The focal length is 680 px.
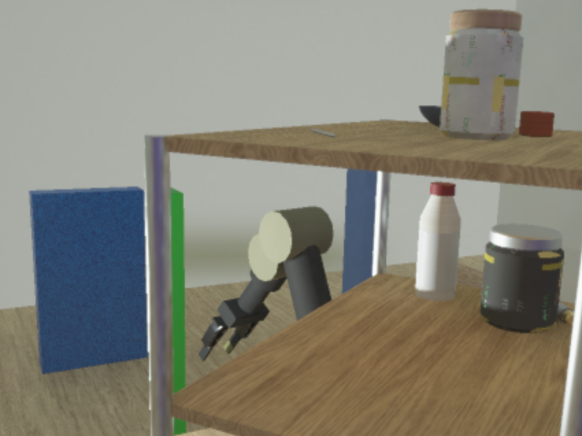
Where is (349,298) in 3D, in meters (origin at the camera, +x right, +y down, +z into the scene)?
(0.071, 0.097, 0.813)

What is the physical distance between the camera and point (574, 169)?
36.6cm

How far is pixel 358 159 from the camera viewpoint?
0.43 meters

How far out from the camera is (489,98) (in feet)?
1.83

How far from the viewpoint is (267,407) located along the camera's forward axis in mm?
531

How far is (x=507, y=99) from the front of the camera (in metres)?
0.56

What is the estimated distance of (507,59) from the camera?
0.56 m

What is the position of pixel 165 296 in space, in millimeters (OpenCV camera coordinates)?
(-94, 59, 517)

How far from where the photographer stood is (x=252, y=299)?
131.3 cm

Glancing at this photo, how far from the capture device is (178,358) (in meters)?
2.39

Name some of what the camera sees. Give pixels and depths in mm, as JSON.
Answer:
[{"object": "jar", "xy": [481, 74], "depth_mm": 556}, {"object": "bottle", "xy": [438, 244], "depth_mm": 796}, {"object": "cube", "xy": [536, 124], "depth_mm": 634}]
